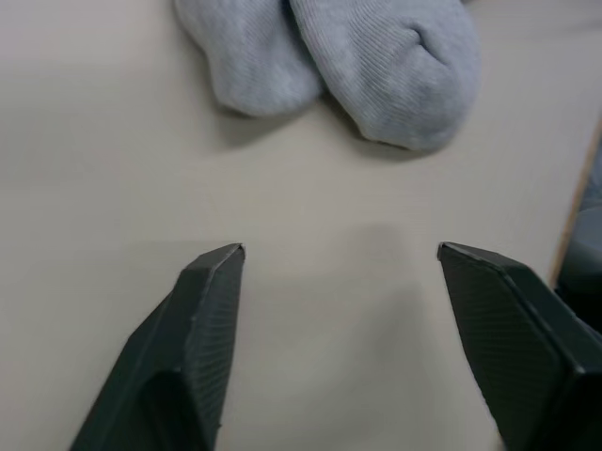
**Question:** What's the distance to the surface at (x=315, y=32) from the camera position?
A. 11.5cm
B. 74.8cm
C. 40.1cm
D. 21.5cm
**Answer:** A

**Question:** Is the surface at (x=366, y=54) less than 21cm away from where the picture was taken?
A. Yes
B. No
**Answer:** A

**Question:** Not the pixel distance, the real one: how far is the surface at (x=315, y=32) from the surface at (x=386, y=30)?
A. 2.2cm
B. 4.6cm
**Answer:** A

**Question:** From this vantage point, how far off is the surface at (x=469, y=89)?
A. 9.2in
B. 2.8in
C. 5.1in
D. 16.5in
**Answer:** C

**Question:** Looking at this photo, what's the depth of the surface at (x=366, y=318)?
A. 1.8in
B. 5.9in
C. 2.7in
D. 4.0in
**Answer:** D

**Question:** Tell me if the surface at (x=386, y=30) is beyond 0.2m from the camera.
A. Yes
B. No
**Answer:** B

